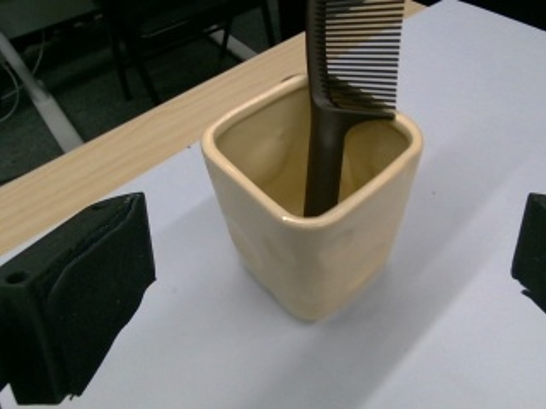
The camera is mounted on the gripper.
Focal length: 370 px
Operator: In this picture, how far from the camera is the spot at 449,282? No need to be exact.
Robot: about 23 cm
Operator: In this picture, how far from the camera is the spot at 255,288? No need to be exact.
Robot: about 24 cm
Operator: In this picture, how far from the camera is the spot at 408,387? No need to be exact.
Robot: about 20 cm
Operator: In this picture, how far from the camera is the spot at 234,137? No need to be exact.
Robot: about 19 cm
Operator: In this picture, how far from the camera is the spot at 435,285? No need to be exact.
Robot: about 23 cm
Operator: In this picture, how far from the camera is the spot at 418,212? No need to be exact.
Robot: about 27 cm
